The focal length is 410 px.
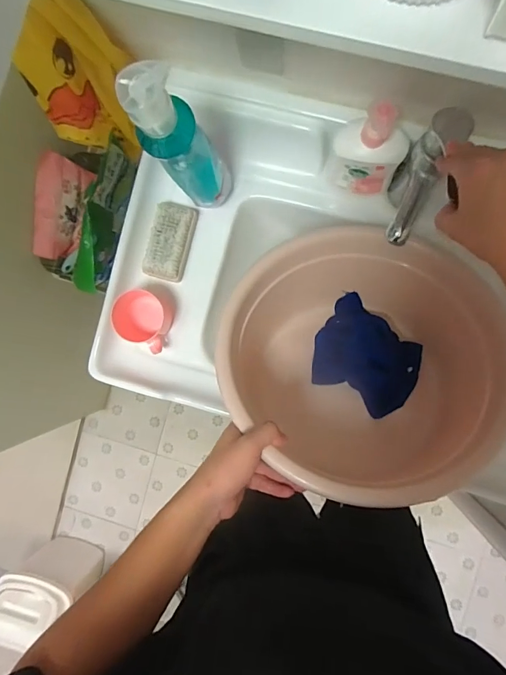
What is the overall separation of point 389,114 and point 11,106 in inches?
28.01

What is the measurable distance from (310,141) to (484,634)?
5.092 ft

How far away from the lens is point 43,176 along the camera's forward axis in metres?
0.87

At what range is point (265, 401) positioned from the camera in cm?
61.5

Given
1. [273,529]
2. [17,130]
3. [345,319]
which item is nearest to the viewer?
[273,529]

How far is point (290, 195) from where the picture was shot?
66.5cm

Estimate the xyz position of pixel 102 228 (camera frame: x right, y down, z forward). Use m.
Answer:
(-0.264, -0.190, 0.717)

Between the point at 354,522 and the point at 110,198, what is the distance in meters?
0.67

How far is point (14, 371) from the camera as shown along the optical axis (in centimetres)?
93.5

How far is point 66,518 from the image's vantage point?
1.53 m

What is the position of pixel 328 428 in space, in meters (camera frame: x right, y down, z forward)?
(0.111, 0.135, 0.605)

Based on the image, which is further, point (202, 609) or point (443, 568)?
point (443, 568)

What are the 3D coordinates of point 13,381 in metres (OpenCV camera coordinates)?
(-0.550, 0.101, 0.942)

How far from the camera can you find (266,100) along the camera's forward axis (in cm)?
57.7

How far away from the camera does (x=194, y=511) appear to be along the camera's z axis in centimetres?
40.1

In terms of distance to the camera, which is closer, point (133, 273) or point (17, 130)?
point (133, 273)

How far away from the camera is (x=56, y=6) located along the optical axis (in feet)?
1.58

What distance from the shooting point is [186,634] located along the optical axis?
0.51 meters

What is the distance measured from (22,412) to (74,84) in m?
0.76

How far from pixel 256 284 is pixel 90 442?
124.9 centimetres

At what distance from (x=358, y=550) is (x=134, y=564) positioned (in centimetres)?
32.2

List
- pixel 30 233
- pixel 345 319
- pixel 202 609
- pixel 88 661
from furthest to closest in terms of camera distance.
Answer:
pixel 30 233 > pixel 345 319 > pixel 202 609 > pixel 88 661

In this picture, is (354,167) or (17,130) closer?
(354,167)
